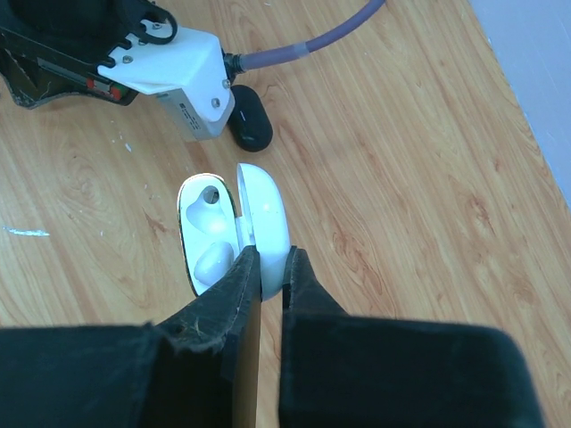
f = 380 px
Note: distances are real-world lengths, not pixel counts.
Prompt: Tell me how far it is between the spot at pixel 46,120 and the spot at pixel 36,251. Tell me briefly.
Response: Estimated: 0.111 meters.

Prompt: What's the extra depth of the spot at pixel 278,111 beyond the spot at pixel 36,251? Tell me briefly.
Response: Approximately 0.094 meters.

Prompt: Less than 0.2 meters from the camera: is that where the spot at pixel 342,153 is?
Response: no

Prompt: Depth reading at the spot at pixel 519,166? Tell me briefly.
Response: Somewhere near 0.508 meters.

